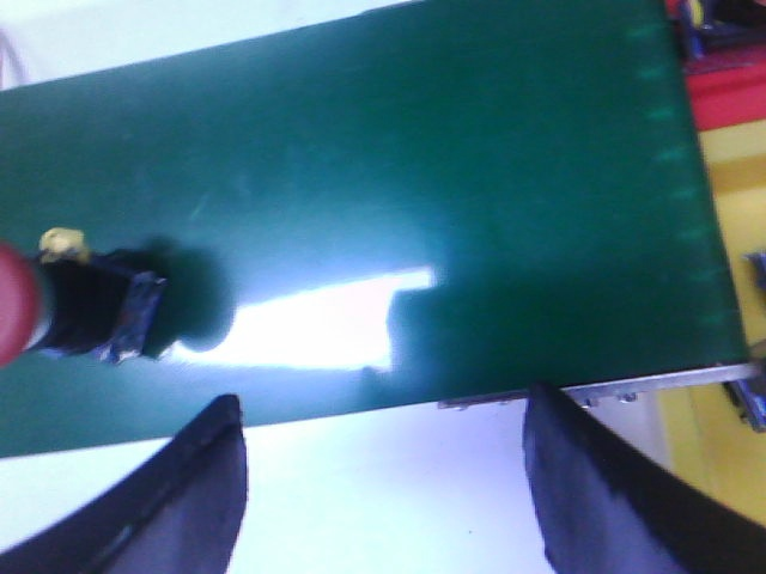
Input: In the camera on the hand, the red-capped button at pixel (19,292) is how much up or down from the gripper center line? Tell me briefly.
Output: 10 mm up in the wrist view.
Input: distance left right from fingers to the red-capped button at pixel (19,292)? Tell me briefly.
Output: About 100 mm to the left, I think.
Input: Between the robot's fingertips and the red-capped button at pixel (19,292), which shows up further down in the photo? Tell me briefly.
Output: In the photo, the robot's fingertips appear further down.
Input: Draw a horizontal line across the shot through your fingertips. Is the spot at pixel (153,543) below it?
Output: Yes.
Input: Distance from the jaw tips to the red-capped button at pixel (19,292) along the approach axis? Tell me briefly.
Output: Close to 49 mm.
